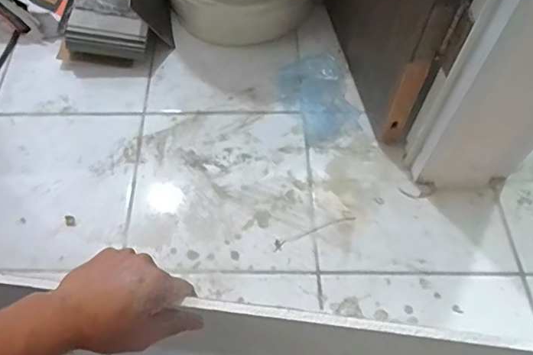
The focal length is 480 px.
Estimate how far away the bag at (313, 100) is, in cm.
90.1
